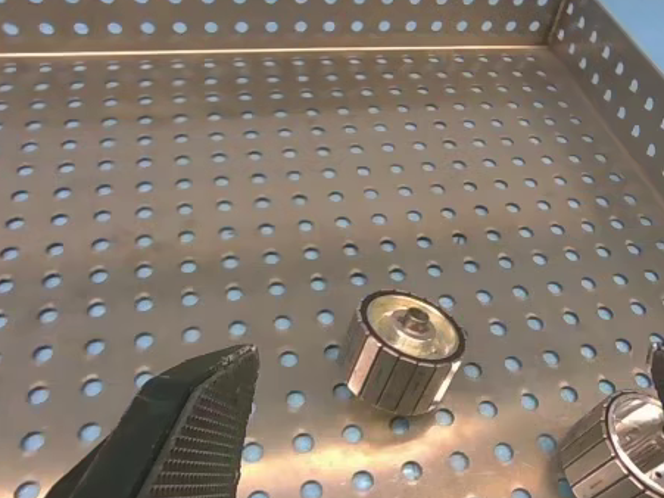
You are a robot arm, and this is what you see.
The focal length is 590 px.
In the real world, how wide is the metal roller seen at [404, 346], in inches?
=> It measures about 1.4 in.
